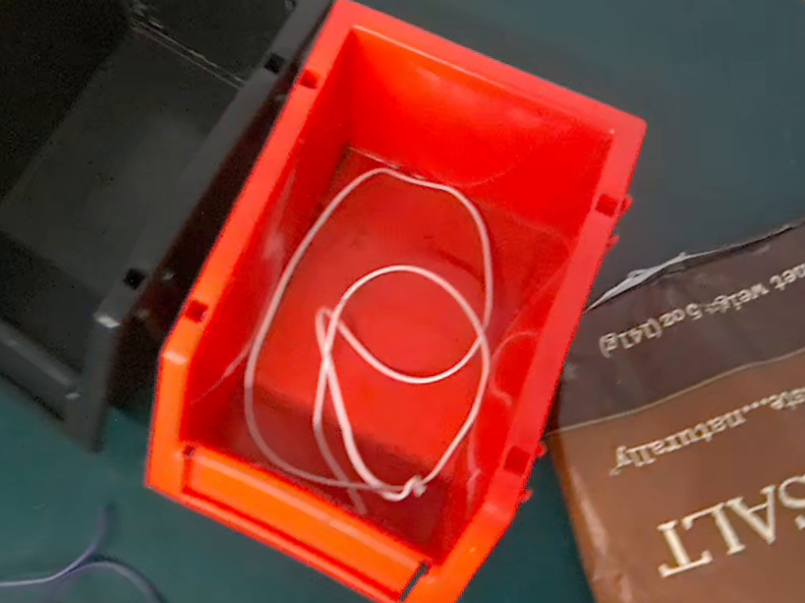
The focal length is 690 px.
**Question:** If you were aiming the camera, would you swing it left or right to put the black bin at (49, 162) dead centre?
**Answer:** left

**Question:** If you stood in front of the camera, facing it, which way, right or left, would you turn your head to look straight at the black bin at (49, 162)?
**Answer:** right

